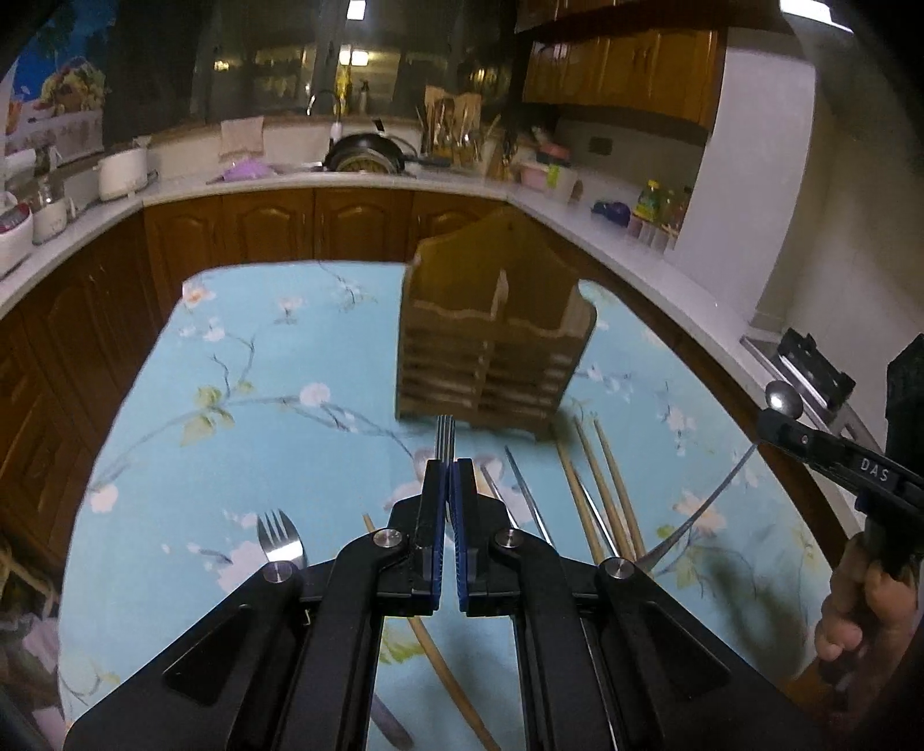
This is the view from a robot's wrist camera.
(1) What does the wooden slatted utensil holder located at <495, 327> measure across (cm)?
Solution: Probably around 14.5 centimetres.
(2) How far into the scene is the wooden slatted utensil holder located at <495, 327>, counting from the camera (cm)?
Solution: 25.8 centimetres or so.
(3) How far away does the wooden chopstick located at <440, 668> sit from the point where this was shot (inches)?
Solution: Roughly 6.4 inches from the viewpoint.
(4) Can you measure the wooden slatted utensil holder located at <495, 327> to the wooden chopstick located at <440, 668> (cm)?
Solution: My estimate is 23.6 centimetres.
